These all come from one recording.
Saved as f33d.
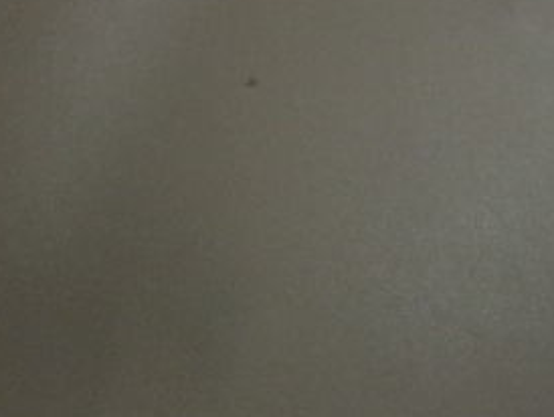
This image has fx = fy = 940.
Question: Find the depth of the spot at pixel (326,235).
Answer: 0.28 metres

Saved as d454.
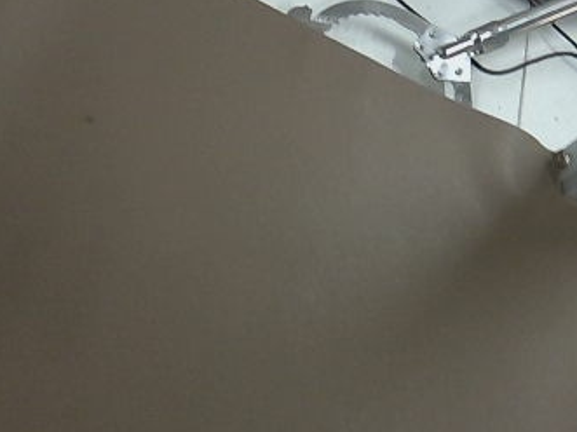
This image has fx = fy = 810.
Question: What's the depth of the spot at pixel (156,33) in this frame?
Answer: 0.38 metres

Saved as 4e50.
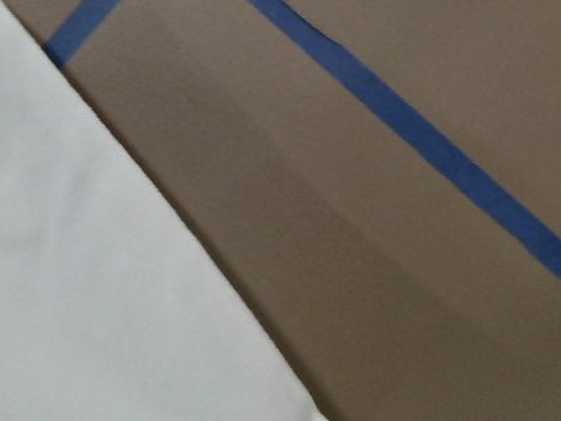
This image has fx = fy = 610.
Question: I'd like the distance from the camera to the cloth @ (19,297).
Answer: 0.20 metres

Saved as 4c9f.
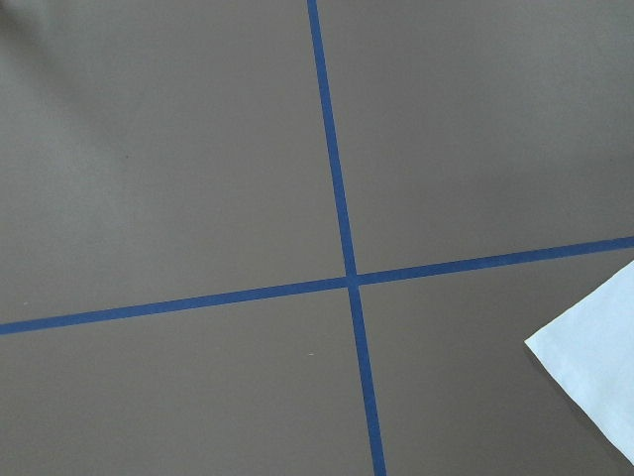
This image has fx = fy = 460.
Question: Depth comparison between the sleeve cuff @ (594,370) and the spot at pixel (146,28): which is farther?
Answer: the spot at pixel (146,28)

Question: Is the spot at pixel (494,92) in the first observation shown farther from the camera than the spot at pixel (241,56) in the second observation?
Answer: no

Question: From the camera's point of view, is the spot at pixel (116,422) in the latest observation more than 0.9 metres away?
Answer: no

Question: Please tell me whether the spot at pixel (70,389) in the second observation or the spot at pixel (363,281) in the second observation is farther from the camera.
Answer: the spot at pixel (363,281) in the second observation

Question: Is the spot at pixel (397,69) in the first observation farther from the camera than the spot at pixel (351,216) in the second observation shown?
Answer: no

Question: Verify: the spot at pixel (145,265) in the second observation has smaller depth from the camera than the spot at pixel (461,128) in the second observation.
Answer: yes

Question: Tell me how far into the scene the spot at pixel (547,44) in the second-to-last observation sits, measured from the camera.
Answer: 0.19 metres

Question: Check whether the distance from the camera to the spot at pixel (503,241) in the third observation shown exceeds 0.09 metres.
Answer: yes

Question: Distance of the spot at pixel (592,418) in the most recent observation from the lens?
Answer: 0.38 metres

